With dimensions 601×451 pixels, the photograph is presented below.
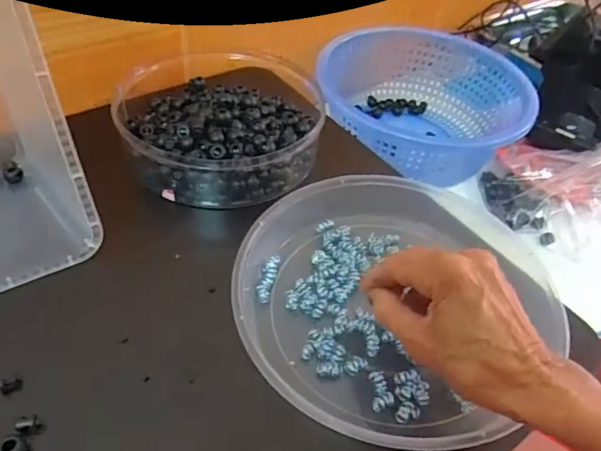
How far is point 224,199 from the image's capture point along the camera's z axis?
1.487ft

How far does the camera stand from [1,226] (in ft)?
1.432

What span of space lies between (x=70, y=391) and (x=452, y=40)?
0.678 meters

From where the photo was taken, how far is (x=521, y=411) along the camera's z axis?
25.7 cm

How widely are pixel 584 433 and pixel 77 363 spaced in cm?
37.7

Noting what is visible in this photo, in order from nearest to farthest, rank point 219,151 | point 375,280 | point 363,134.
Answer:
1. point 375,280
2. point 219,151
3. point 363,134

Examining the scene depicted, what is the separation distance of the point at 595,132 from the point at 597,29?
0.406m

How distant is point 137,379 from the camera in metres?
0.466

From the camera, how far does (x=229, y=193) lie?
0.448 meters

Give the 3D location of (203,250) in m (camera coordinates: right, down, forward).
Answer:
(-0.100, 0.026, 0.521)

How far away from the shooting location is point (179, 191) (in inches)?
17.50

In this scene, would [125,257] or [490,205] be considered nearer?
[125,257]

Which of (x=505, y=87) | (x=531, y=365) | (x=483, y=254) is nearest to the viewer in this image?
(x=531, y=365)

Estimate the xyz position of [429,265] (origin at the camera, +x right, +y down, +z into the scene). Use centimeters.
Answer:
(7.6, 2.4, 29.8)

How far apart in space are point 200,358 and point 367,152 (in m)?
0.279

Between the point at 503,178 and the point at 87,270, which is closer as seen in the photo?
the point at 87,270

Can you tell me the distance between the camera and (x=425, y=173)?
24.31 inches

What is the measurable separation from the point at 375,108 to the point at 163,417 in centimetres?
52.1

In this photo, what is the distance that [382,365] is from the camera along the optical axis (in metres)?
0.353

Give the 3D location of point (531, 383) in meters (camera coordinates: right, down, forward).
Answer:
(0.119, 0.081, 0.257)

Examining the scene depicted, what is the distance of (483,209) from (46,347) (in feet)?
1.669

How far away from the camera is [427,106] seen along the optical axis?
2.576ft

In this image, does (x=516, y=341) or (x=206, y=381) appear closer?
(x=516, y=341)
